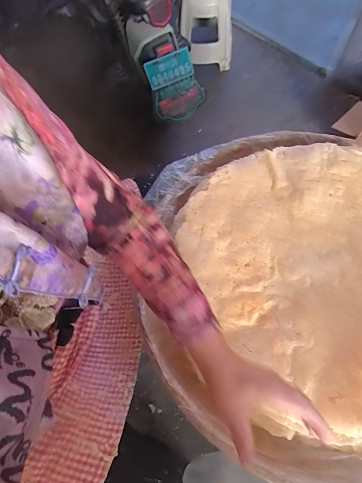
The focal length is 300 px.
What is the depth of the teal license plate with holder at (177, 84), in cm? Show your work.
Edges: (161, 55), (186, 118)
Physical size ≈ 26.9 cm
Apparent size = √((186 − 161)² + (118 − 55)²) = 68 px
Distance from the camera = focal length × physical size / apparent size = 300 × 26.9 / 68 = 118.7 cm
